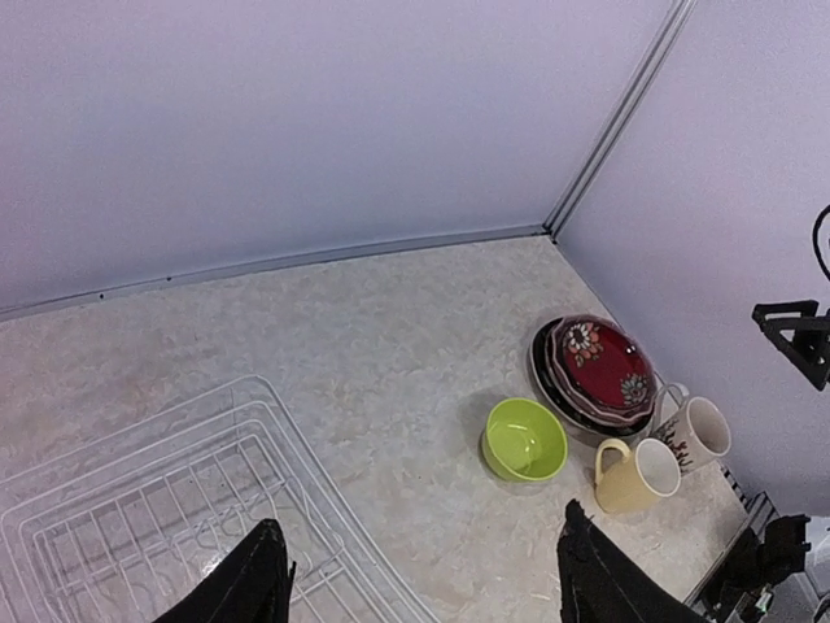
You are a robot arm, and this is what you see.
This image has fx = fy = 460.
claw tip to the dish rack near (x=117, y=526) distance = 44 cm
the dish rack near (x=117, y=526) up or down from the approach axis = down
